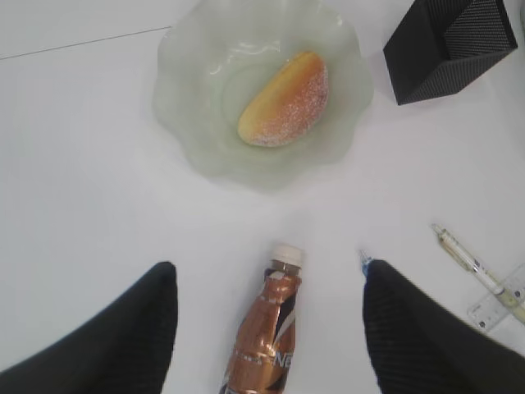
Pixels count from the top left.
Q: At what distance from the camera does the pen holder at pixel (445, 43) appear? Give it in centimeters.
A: ~45.8 centimeters.
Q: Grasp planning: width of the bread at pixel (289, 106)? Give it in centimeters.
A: ~6.2 centimeters.
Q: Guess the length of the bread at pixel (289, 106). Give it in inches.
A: ~4.3 inches.
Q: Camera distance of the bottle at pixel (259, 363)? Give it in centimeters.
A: ~36.1 centimeters.
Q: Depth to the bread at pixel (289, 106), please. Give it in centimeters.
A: ~39.5 centimeters.
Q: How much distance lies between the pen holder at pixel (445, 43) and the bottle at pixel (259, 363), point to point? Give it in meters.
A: ~0.393 meters.
